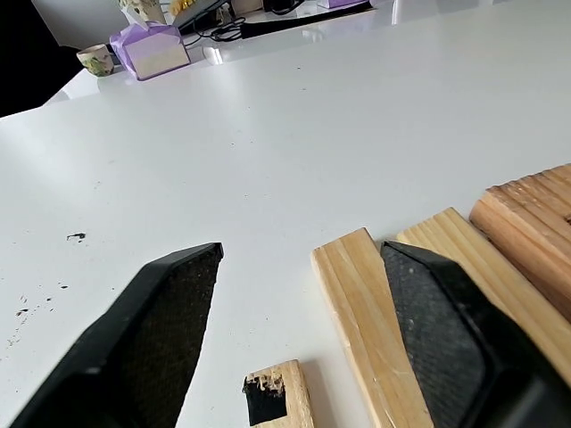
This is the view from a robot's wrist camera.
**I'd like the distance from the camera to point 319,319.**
Roughly 14.6 centimetres from the viewpoint.

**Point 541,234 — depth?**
13.2 centimetres, roughly.

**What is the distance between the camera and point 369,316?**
Roughly 13.7 centimetres.

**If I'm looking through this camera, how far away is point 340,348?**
13.6 centimetres, roughly.

